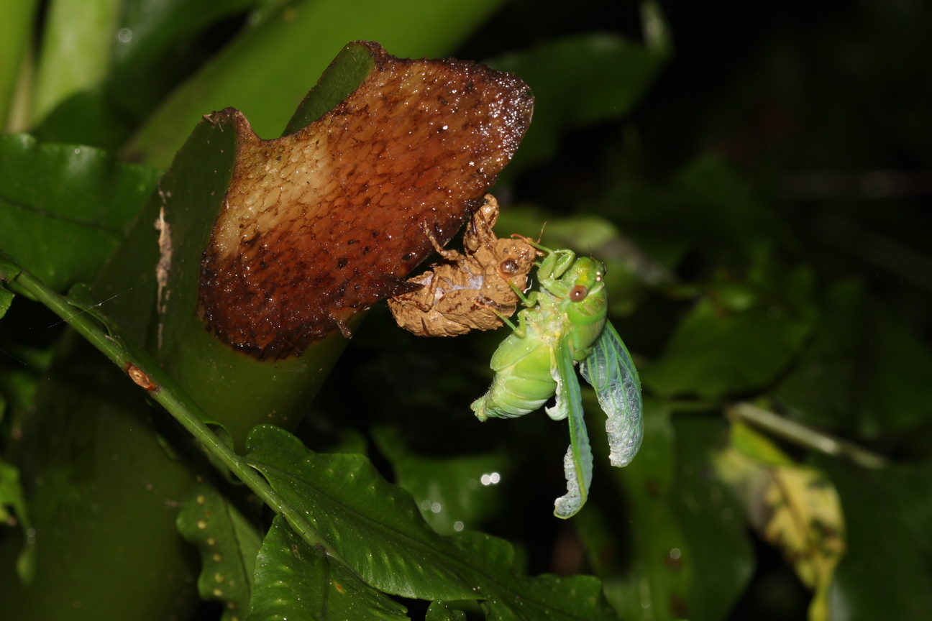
Which object, the newly emerged cicada located at 554,360 or the spot at pixel 463,131, has more distance to the camera?
Answer: The newly emerged cicada located at 554,360.
How far from the camera would you say the empty cicada shell is? Measure in centimeters.
Answer: 19.4 centimetres.
How far back from the lens is the spot at pixel 310,189? Measure in centimeters.
Answer: 18.2 centimetres.
What's the length of the vector from the empty cicada shell located at 467,282 to the newly emerged cicada located at 554,360? Measure in centimeters.
Answer: 2.8 centimetres.
Tell me the distance from the viewpoint to the spot at pixel 185,460. Measure in centimeters.
Answer: 20.2 centimetres.
Depth to the spot at pixel 319,132, please. Measure in centimeters.
Answer: 18.1 centimetres.
